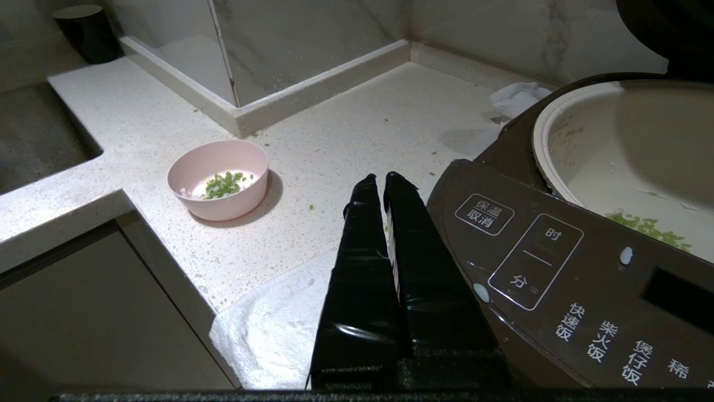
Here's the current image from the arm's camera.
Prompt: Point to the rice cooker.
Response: (558, 279)

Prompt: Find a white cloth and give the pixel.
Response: (268, 330)

